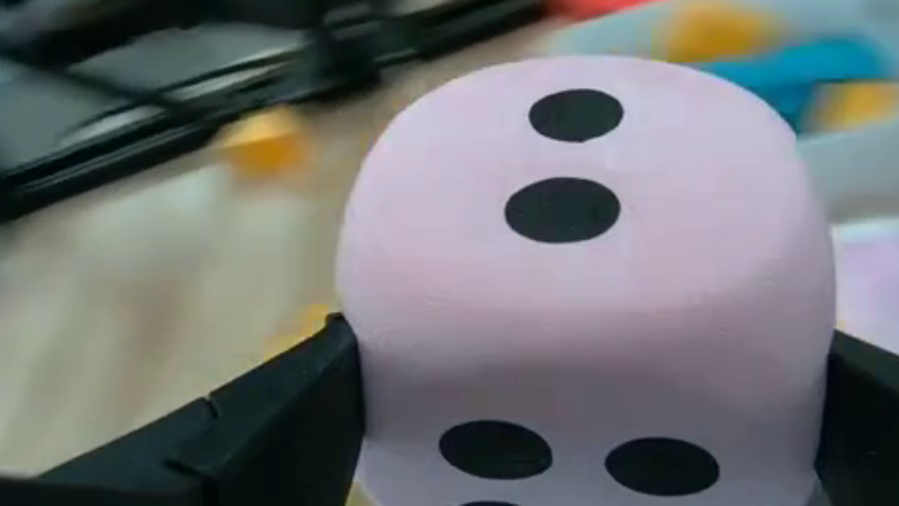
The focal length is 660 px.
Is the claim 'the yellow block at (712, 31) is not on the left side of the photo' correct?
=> Yes
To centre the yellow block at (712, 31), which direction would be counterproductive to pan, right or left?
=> Left
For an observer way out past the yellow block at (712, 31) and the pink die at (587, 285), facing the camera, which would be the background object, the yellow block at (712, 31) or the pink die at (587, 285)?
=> The pink die
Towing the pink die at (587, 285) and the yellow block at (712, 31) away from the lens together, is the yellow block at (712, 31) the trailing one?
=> No
